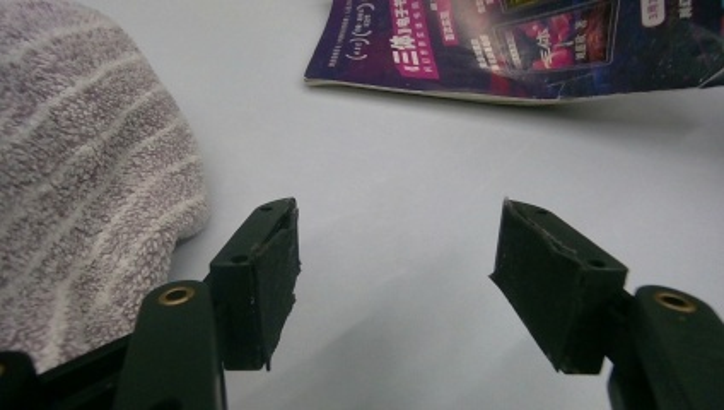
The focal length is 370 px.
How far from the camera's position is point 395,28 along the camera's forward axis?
283mm

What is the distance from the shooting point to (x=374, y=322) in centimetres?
13.1

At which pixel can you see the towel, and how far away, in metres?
(77, 197), 0.111 metres

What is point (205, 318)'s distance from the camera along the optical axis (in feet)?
0.199

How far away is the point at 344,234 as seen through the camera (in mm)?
156

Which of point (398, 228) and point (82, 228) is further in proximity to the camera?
point (398, 228)

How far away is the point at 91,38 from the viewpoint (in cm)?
12.4

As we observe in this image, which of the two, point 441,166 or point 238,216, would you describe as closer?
point 238,216

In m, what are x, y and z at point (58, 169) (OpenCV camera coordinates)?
(-0.087, -0.010, 0.105)

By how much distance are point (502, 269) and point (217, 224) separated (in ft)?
0.367

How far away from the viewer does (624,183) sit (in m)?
0.198

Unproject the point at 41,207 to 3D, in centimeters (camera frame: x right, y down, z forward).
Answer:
(-8.8, 0.1, 10.1)

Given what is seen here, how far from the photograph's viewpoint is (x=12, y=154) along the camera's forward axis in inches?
3.68

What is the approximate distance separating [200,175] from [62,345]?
0.236 feet

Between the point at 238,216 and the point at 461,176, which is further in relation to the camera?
the point at 461,176

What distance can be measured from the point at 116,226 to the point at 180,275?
0.029 m

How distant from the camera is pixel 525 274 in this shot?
8.5 centimetres

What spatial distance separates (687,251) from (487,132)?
110 millimetres
